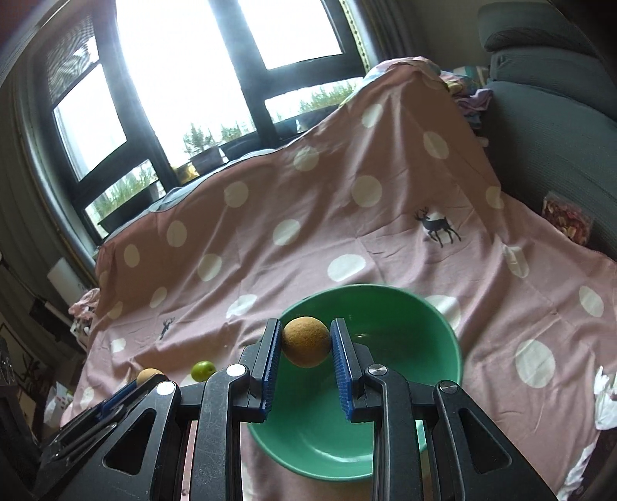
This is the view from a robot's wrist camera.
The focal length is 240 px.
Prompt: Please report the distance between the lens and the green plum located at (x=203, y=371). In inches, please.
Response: The camera is 11.8 in from the green plum located at (x=203, y=371).

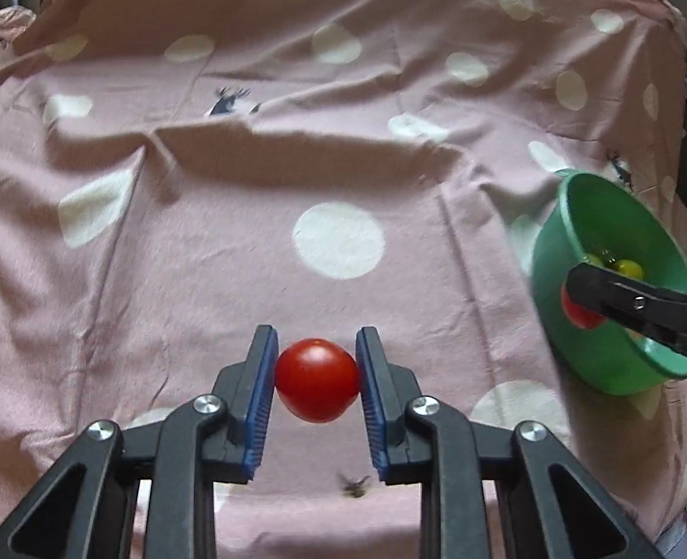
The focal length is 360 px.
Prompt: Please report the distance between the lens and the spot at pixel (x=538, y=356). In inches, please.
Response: The camera is 8.0 in from the spot at pixel (x=538, y=356).

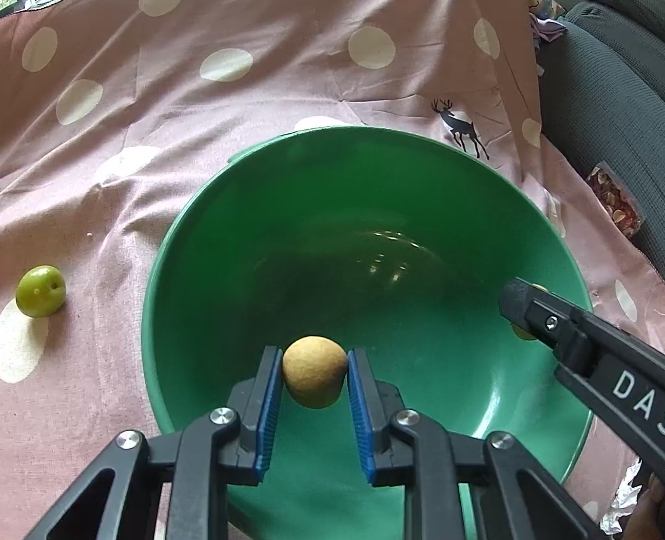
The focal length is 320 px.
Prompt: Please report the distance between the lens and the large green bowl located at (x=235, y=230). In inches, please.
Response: The camera is 6.0 in from the large green bowl located at (x=235, y=230).

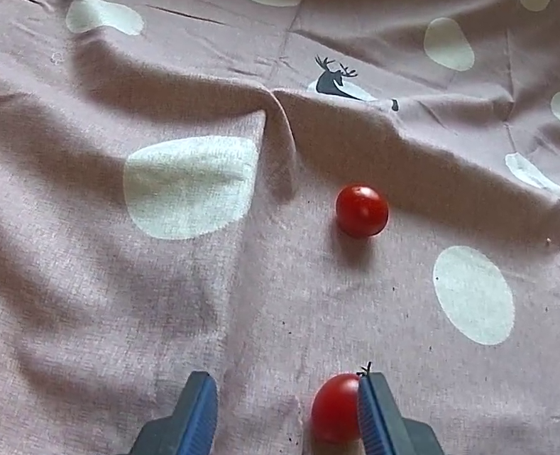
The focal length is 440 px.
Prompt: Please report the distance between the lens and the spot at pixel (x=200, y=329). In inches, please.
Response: The camera is 6.0 in from the spot at pixel (x=200, y=329).

